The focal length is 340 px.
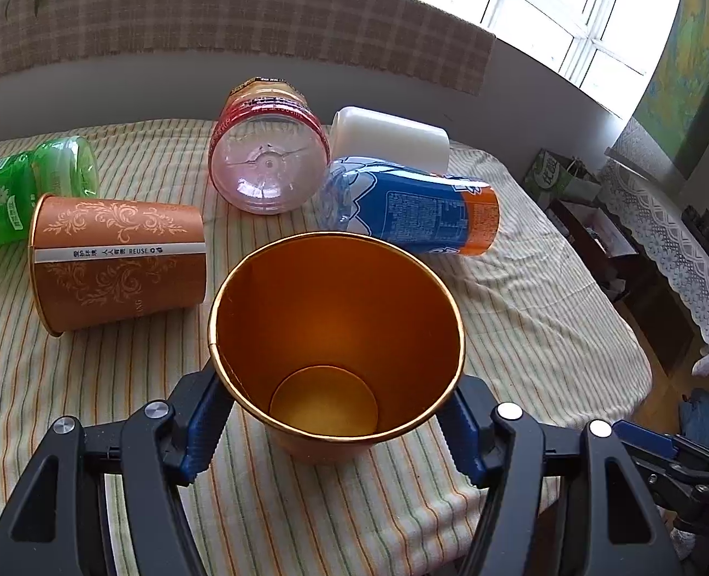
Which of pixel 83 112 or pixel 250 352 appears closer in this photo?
pixel 250 352

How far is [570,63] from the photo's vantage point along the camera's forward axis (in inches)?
51.84

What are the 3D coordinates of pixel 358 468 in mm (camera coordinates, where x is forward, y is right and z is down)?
(144, 3, 86)

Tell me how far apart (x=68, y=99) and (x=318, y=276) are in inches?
18.06

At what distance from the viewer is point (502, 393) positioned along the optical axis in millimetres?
195

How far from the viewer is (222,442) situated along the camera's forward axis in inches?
5.23

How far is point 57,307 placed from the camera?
0.331 feet

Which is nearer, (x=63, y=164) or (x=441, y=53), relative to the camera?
(x=63, y=164)

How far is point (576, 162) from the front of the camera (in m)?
0.726

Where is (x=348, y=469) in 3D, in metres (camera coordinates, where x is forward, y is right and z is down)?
(0.143, -0.001, 0.086)

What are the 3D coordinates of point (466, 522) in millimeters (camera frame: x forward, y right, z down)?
(134, 59, 120)

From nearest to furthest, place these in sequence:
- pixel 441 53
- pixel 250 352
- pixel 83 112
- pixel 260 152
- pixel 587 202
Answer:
1. pixel 250 352
2. pixel 260 152
3. pixel 83 112
4. pixel 441 53
5. pixel 587 202

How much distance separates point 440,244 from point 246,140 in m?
0.146

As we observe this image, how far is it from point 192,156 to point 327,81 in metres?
0.257

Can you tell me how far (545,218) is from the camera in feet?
1.246

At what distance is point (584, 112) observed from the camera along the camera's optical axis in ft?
2.046

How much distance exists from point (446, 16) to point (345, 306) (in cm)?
50.1

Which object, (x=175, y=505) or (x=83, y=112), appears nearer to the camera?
(x=175, y=505)

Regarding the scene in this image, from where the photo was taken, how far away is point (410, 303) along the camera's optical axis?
0.118 m

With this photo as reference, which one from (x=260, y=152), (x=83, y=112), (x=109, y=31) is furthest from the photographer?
(x=83, y=112)

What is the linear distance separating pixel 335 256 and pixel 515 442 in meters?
0.084

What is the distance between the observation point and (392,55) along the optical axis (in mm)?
407

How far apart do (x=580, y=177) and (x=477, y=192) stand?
0.804 m
